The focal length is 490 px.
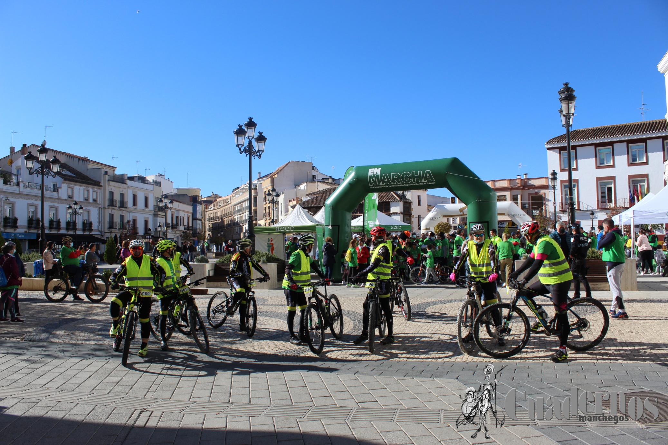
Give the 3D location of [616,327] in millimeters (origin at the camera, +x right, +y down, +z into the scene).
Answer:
(4537, 1681, 7777)

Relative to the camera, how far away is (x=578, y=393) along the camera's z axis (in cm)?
461

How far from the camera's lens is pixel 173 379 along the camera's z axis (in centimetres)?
548

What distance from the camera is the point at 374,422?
4.03 meters

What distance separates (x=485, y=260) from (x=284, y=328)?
12.0ft

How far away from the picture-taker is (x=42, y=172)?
754 inches

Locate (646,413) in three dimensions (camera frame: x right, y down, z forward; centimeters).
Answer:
(262, 160, 407)

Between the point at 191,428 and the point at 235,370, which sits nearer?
the point at 191,428

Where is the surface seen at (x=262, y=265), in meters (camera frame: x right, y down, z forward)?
(-2.25, 1.36, 15.23)

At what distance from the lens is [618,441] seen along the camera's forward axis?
352 centimetres

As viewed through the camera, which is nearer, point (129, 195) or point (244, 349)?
point (244, 349)

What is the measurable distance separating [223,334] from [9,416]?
4.01m

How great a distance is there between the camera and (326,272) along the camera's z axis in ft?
52.7

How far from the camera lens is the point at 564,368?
18.3ft

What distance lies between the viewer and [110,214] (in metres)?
57.2

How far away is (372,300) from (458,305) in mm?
4559

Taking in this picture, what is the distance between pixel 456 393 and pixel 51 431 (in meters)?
3.55

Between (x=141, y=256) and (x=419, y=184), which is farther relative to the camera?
(x=419, y=184)

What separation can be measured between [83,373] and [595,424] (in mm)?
5357

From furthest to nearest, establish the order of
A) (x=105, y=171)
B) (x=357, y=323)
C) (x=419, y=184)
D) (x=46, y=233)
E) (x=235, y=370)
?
1. (x=105, y=171)
2. (x=46, y=233)
3. (x=419, y=184)
4. (x=357, y=323)
5. (x=235, y=370)

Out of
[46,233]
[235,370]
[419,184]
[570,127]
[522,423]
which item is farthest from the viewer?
[46,233]

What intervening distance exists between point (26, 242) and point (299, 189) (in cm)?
3664

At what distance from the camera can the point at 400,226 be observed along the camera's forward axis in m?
25.6
